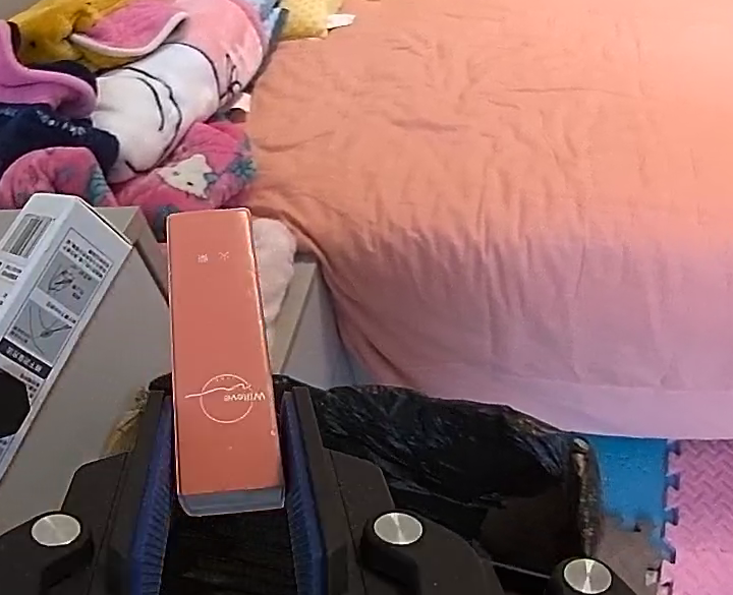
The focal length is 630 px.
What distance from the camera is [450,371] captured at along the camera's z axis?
3.029 feet

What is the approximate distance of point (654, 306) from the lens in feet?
2.501

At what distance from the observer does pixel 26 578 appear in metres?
0.063

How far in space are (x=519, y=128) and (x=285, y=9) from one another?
1.974 feet

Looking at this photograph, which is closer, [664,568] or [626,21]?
[664,568]

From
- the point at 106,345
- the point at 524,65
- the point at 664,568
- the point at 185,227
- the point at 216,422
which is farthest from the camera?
the point at 524,65

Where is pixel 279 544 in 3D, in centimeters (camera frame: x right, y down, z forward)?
(-6.7, 21.2, 50.6)

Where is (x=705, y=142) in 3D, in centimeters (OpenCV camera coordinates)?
(50.0, -20.6, 79.3)

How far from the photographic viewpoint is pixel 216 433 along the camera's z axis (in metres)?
0.108

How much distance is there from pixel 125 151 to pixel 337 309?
362 millimetres

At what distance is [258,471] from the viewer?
106mm

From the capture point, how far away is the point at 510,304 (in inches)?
31.96

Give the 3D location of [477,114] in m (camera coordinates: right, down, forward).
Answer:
(0.177, -0.273, 0.921)

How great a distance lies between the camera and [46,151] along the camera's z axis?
1.859ft

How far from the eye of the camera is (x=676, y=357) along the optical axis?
2.635ft

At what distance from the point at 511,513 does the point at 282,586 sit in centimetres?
21.1

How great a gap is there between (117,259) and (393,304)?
2.262ft

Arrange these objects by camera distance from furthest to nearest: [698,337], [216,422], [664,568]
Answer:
[664,568] → [698,337] → [216,422]

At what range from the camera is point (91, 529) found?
0.076 m

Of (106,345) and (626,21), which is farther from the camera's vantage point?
(626,21)

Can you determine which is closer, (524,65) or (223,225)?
(223,225)

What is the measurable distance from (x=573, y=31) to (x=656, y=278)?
21.51 inches

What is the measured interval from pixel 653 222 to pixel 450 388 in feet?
1.291
